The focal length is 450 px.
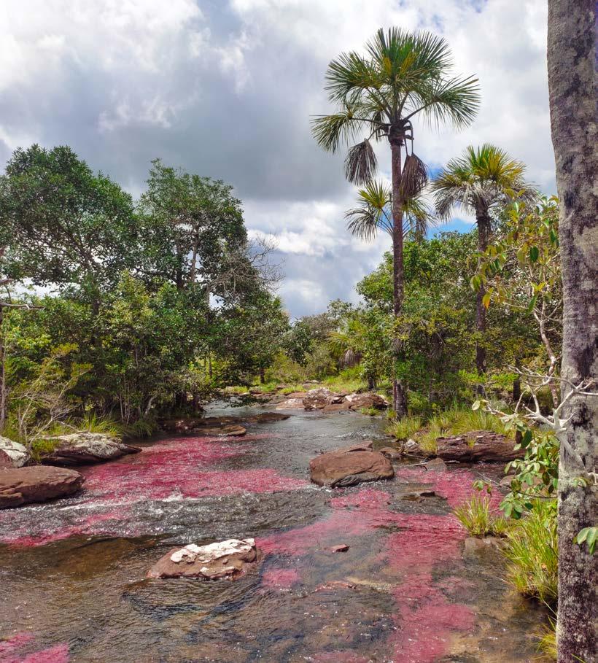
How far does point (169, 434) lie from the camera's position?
1867 cm

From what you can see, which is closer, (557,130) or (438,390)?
(557,130)

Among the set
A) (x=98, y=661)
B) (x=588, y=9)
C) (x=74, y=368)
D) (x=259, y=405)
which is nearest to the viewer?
(x=588, y=9)

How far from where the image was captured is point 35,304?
53.4 feet

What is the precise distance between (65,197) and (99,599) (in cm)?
1816

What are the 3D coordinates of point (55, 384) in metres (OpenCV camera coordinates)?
(-8.14, 1.78, 14.91)

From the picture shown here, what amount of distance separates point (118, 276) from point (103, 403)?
6070 millimetres

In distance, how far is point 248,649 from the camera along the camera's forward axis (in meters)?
3.98

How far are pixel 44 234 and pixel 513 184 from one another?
19410mm

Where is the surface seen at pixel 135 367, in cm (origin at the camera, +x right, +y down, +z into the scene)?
(-652, 142, 1772)

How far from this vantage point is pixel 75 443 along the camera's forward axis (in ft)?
41.0

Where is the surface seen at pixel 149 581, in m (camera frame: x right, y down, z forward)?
(-1.82, 3.04, 5.42)

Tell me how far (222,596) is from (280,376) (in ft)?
123

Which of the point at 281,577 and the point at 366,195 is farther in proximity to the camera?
the point at 366,195

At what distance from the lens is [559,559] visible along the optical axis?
3.00 m

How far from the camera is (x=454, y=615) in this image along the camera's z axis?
438 centimetres

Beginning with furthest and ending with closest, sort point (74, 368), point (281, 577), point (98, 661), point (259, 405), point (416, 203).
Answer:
point (259, 405) → point (416, 203) → point (74, 368) → point (281, 577) → point (98, 661)

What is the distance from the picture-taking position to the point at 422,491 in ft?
28.5

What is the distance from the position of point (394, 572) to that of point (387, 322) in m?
10.6

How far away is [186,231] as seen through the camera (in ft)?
75.4

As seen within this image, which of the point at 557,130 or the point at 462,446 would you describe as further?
the point at 462,446

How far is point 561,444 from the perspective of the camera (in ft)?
9.52

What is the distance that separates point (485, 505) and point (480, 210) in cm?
1261
